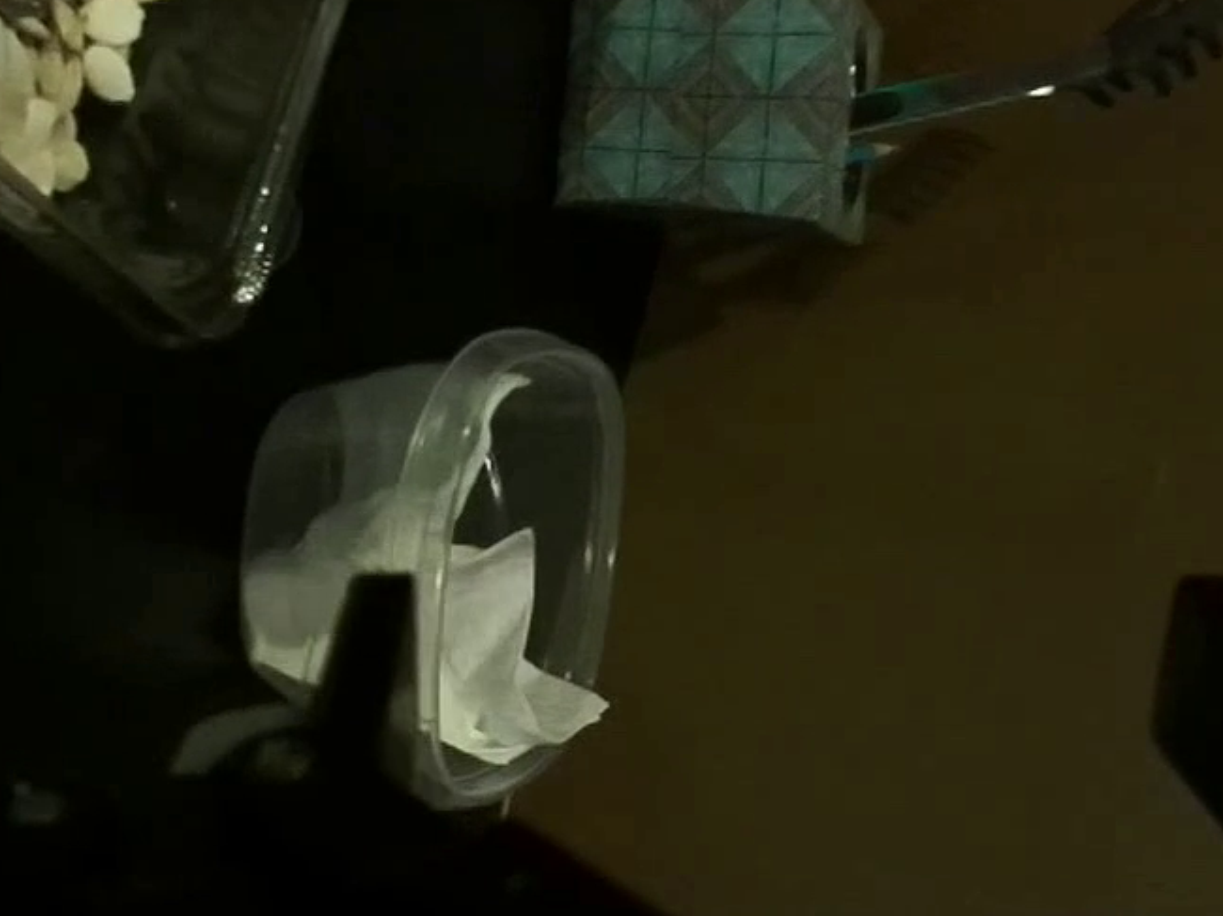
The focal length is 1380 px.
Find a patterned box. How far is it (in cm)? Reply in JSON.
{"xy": [717, 57], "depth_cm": 62.4}
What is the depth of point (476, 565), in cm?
45.4
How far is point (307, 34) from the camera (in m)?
0.34
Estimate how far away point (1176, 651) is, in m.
0.16
